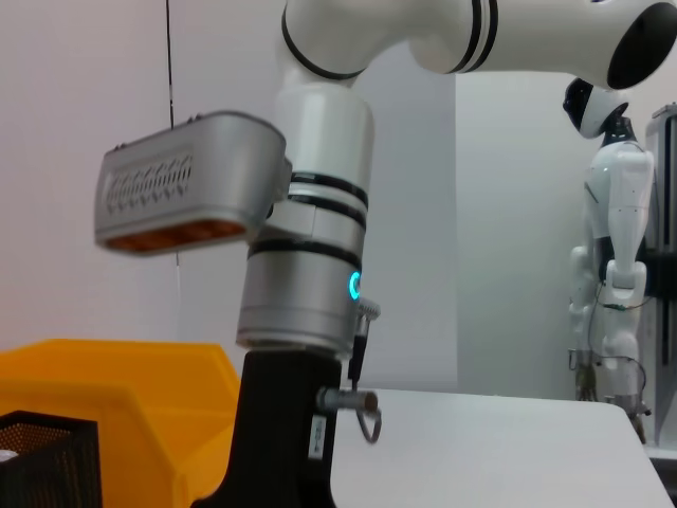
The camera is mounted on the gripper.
Measured in 3D, the distance from the point at 401,202 to the point at 650,290 is 1.36 metres.
The estimated depth of the yellow trash can seen at 117,385 from the camera is 0.45 metres.
From where the picture was taken, the point at 614,276 is about 1.80 metres away.
